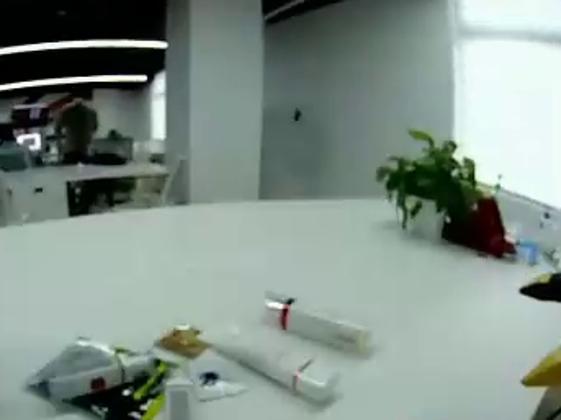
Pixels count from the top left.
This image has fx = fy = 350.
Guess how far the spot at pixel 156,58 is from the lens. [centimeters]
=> Approximately 576 cm
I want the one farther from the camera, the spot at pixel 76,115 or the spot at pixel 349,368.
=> The spot at pixel 76,115
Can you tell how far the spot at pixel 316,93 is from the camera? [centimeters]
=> Approximately 355 cm
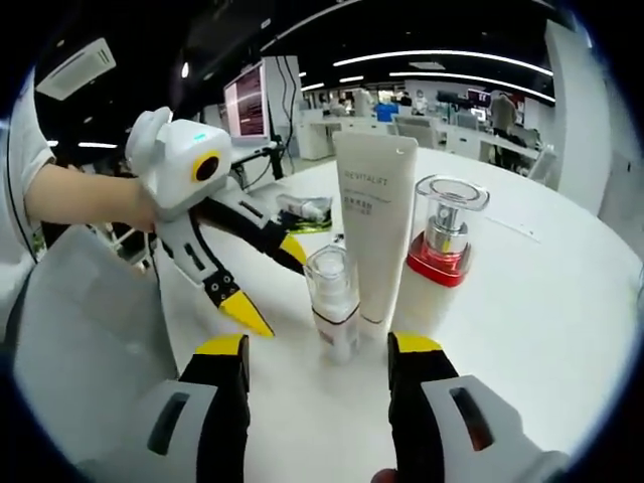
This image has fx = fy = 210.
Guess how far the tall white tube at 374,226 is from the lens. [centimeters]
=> Approximately 14 cm
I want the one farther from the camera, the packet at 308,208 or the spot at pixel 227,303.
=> The packet at 308,208
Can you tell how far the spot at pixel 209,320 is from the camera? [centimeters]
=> Approximately 24 cm
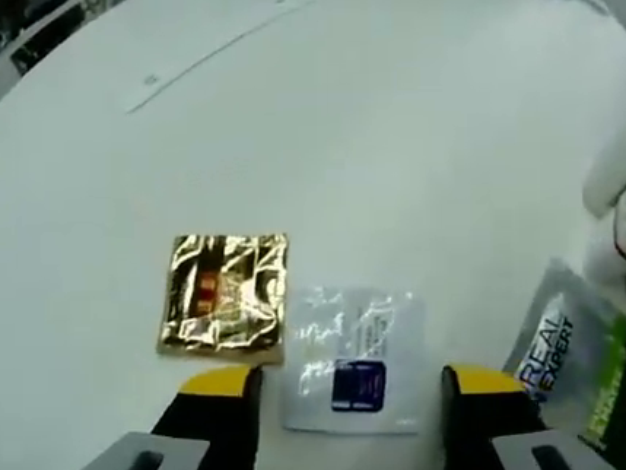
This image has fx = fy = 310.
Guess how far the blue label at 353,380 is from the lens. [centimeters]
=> Approximately 12 cm
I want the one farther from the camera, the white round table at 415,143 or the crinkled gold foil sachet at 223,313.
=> The white round table
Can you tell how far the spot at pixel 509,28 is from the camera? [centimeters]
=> Approximately 28 cm
